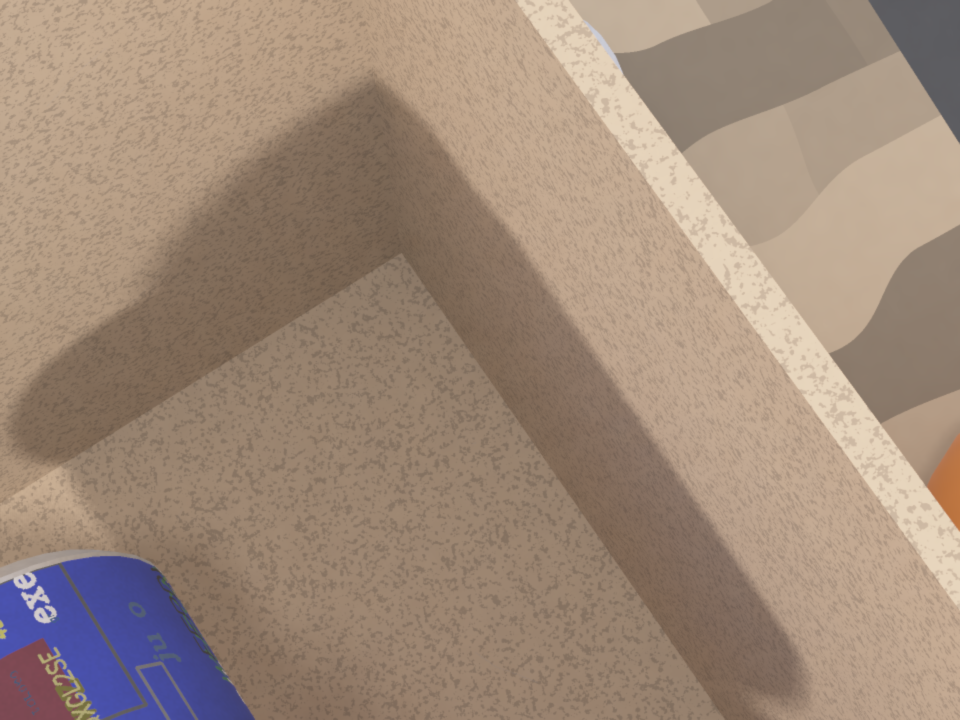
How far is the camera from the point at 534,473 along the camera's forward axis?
60.0 centimetres

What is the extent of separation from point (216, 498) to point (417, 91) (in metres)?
0.136

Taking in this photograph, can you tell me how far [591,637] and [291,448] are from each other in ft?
0.245

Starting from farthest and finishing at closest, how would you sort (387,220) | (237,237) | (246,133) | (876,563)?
(387,220), (237,237), (246,133), (876,563)

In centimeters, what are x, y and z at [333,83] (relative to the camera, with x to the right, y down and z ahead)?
(-2.6, -5.0, 51.7)

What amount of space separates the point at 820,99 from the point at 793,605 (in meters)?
0.196

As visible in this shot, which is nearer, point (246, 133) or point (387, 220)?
point (246, 133)

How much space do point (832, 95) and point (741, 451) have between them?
0.214 m

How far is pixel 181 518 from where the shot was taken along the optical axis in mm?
599

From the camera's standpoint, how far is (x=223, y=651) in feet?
1.936

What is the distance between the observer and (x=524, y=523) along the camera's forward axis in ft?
1.958

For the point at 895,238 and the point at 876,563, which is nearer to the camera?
the point at 876,563

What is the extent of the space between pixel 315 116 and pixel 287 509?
0.349 feet

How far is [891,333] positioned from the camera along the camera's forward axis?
2.002ft

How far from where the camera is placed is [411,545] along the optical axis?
1.955ft

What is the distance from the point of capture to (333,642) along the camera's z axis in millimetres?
590

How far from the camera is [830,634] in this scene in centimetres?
44.6

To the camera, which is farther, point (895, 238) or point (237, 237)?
point (895, 238)

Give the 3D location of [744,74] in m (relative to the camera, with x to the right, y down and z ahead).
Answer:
(0.058, -0.063, 0.629)

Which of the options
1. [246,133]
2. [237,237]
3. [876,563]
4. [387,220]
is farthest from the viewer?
[387,220]

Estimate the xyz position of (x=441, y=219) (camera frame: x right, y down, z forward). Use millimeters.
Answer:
(-7, -27, 548)

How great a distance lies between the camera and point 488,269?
0.533 metres

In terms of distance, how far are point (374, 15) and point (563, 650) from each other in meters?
0.157
